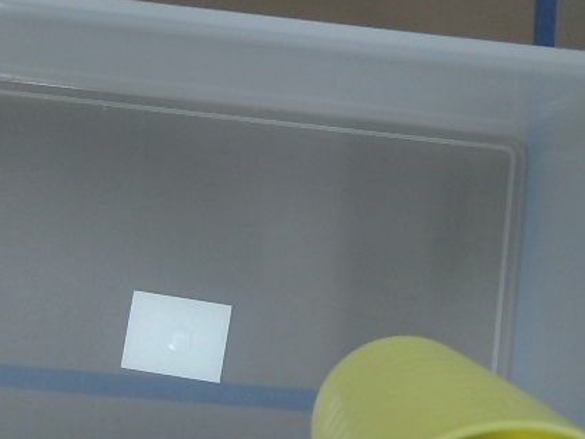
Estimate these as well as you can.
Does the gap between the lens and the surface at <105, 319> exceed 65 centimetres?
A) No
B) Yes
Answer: A) No
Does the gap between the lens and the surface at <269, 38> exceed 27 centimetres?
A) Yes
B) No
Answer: B) No
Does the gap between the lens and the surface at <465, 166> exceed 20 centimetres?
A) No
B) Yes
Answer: B) Yes
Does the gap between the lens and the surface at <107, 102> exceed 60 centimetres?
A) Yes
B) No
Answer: B) No
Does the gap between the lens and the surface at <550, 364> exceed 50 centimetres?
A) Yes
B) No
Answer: B) No
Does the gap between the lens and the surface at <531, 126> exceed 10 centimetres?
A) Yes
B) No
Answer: A) Yes
